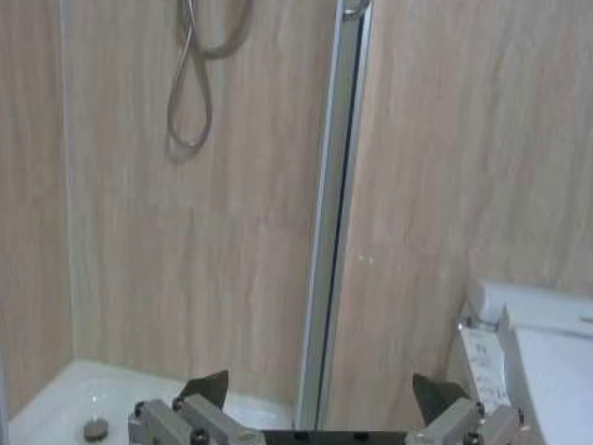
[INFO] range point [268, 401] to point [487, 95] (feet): 3.2
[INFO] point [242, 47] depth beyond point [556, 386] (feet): 1.2
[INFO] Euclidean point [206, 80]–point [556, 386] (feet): 3.4
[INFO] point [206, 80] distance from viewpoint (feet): 4.0
